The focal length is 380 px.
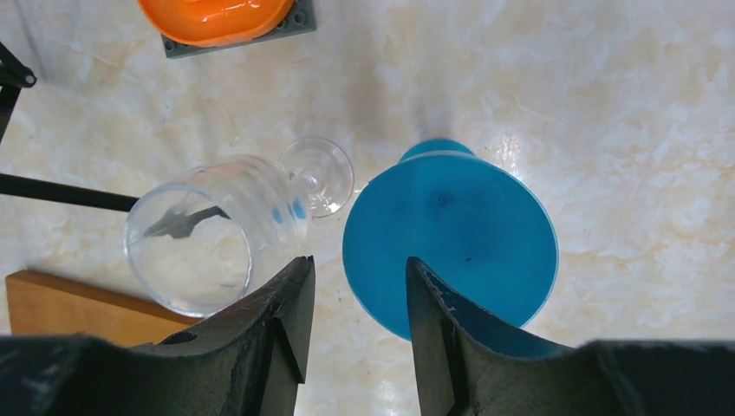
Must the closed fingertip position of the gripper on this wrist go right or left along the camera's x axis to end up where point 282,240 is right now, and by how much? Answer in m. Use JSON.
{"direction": "left", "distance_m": 0.037}

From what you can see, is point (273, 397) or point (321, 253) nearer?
point (273, 397)

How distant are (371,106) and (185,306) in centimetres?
20.4

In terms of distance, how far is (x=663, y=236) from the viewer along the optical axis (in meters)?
0.29

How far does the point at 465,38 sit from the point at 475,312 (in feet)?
0.81

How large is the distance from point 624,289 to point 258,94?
1.123 feet

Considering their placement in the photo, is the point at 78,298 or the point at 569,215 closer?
the point at 569,215

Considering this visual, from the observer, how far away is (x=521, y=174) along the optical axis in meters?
0.29

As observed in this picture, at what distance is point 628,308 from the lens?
30.8 centimetres

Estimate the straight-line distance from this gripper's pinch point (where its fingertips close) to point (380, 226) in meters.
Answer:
0.02

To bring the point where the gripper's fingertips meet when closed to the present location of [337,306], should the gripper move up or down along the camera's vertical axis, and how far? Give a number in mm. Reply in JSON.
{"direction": "down", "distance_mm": 69}

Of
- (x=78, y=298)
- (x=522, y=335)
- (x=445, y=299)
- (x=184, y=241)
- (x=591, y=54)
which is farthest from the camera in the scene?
(x=78, y=298)

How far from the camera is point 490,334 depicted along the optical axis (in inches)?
2.93

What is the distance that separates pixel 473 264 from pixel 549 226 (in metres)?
0.03

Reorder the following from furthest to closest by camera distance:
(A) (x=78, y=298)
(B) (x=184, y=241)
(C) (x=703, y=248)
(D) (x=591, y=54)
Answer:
(A) (x=78, y=298), (C) (x=703, y=248), (D) (x=591, y=54), (B) (x=184, y=241)

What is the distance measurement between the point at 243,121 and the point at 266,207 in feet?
0.59

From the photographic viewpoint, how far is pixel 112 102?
335 mm

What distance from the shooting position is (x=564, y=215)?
0.975 feet

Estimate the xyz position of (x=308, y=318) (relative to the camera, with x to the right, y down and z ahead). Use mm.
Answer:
(-21, 39, 136)

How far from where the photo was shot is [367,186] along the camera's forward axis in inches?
5.85

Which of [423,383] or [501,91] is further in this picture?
[501,91]

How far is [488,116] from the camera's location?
28.8 centimetres

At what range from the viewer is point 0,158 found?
36.9 cm

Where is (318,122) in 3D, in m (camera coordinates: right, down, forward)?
(-0.041, -0.073, 0.310)

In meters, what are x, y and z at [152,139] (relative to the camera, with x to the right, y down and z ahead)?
(-0.196, -0.065, 0.338)

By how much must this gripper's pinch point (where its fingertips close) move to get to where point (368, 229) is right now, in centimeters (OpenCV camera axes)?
(0.4, -1.3, 0.9)
